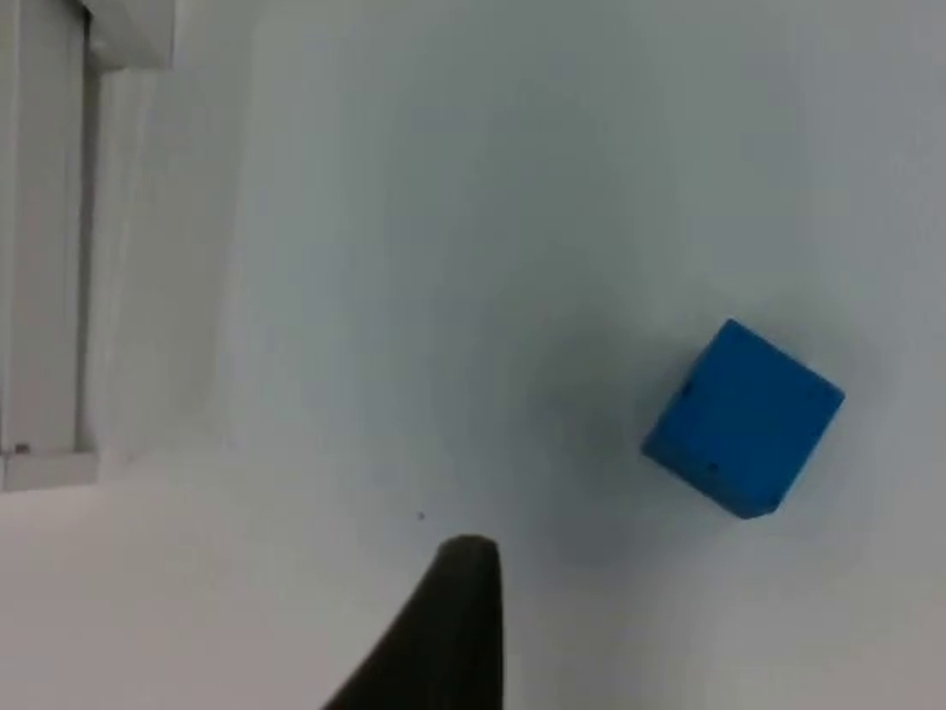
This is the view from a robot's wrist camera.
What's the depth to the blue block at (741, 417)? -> 35.5 cm
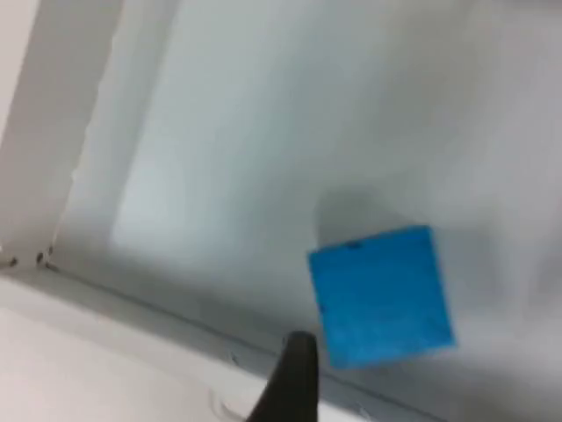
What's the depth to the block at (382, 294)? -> 21.2 cm
